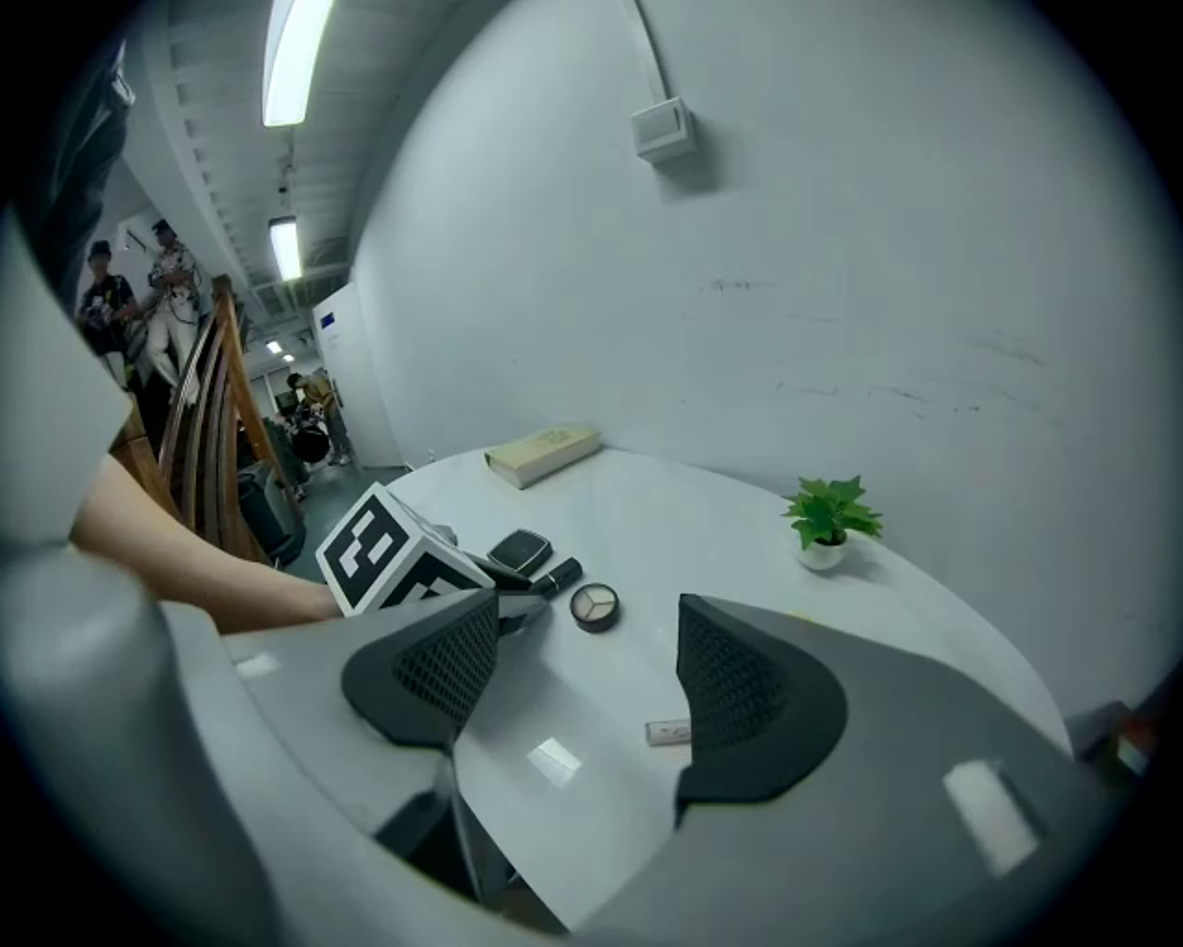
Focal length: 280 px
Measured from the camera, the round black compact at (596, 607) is 25.9 cm away.
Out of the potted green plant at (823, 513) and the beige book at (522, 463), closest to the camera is the potted green plant.
